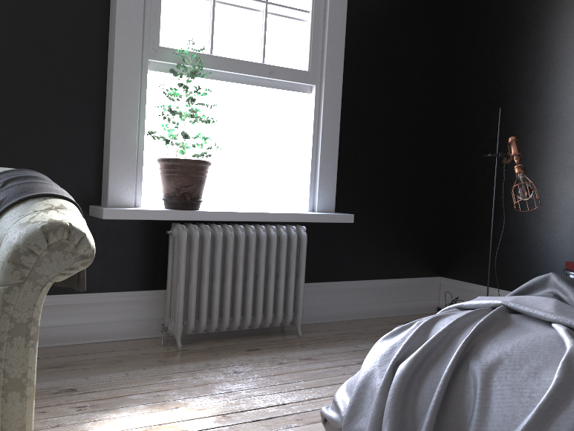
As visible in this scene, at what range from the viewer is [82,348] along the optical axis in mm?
4245

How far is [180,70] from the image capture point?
456cm

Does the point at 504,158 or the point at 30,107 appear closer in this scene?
the point at 30,107

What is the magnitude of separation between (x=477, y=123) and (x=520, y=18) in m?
0.94

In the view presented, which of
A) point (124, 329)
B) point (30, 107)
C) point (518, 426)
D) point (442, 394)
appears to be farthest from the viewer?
point (124, 329)

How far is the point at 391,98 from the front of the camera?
5.69 m

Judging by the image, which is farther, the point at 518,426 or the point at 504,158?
the point at 504,158

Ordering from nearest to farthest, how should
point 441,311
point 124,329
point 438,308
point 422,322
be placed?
point 422,322, point 441,311, point 124,329, point 438,308

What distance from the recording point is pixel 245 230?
466 cm

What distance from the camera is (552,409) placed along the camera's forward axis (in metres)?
2.05

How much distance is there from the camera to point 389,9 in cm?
560

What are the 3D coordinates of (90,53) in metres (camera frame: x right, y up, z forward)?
(-1.27, 1.05, 4.28)

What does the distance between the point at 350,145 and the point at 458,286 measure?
1677 mm

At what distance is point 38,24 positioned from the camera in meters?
4.09

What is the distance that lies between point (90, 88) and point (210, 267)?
1.43 m

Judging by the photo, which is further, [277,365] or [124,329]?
[124,329]

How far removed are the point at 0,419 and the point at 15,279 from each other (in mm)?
545

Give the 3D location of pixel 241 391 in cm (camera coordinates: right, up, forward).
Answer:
(-25, -95, 359)

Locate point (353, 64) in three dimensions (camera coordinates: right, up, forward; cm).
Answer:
(55, 125, 543)

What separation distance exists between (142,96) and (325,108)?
148 centimetres

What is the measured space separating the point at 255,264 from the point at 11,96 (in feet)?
6.38

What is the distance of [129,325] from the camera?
4.53 metres

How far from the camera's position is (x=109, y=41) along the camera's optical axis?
4.31 meters
